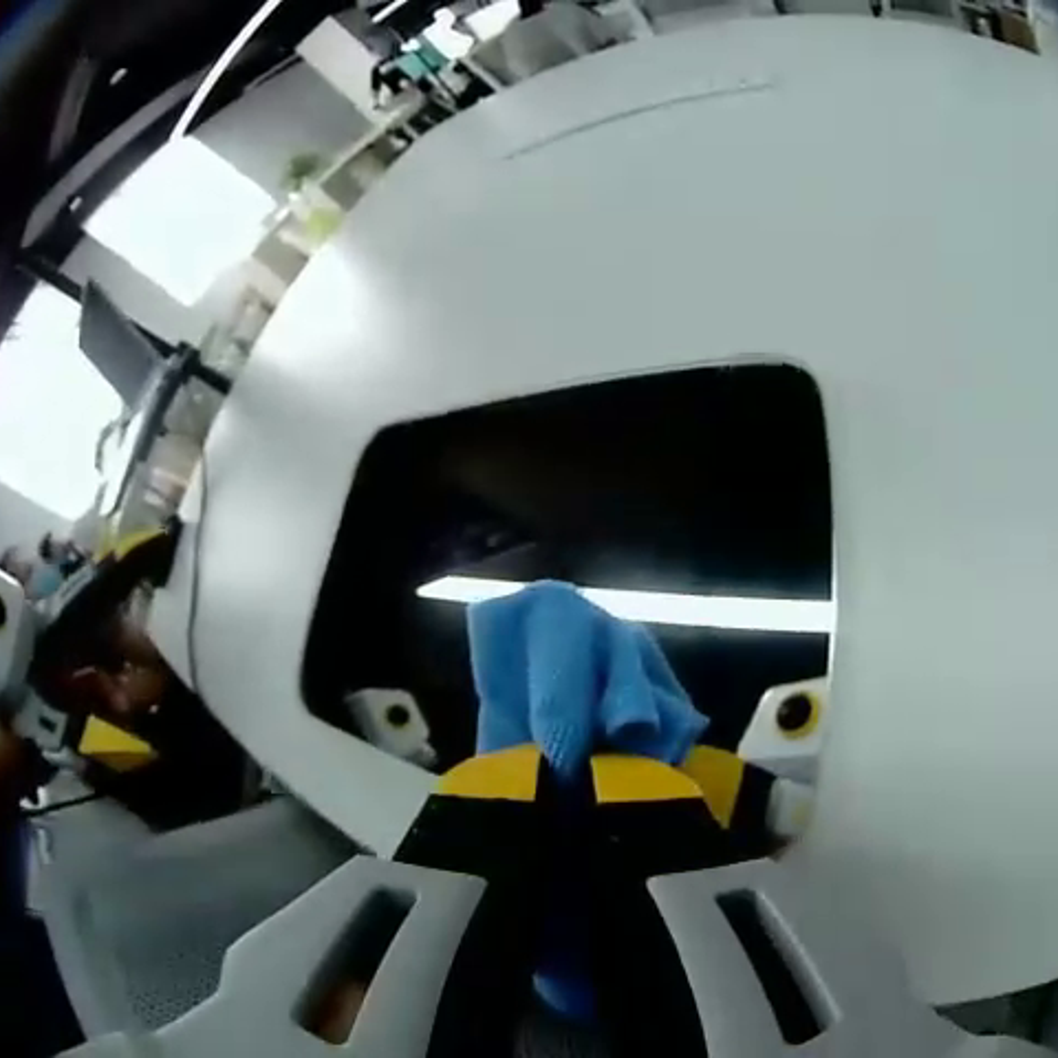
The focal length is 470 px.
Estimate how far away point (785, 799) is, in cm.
9.6
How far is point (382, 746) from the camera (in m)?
0.169
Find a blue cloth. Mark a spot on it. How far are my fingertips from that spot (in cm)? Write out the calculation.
Where the fingertips would meet: at (582, 729), depth ≈ 12.8 cm
Blue cloth: at (574, 682), depth ≈ 10.7 cm
Ahead = object depth − fingertip depth = 10.7 − 12.8 = -2.1 cm
Right of the fingertips ≈ -0.4 cm
Down from the fingertips ≈ -2.2 cm
Distance = √(ahead² + right² + down²) = √((-2.1)² + (-0.4)² + (-2.2)²) = 3.1 cm
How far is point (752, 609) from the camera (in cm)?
11.9
